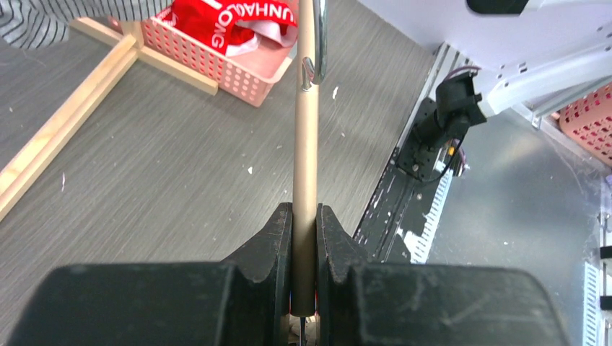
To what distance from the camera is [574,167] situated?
0.754 m

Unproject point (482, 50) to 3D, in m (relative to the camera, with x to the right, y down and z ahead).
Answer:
(0.427, -0.302, 0.747)

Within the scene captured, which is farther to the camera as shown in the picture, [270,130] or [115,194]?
[270,130]

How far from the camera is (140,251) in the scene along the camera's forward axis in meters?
0.395

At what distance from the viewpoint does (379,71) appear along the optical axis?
0.665 m

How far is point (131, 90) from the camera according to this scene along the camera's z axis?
472 millimetres

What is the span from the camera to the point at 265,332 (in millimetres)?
62

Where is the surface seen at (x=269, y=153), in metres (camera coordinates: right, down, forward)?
(-0.059, -0.035, 0.507)

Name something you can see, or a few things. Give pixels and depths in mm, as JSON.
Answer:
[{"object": "bar", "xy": [306, 144], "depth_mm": 129}, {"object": "red underwear", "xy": [232, 21], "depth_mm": 489}]

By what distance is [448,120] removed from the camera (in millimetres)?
520

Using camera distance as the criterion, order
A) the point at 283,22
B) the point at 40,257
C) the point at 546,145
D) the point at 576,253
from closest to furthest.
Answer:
the point at 40,257, the point at 283,22, the point at 576,253, the point at 546,145

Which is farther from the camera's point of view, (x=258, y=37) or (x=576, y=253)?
(x=576, y=253)

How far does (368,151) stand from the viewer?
572mm

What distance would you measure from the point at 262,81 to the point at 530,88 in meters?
0.387

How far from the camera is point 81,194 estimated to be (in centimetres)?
39.8

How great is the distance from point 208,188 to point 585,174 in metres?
0.885

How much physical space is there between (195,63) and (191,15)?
3.22 inches

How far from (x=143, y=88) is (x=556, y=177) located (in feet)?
2.885
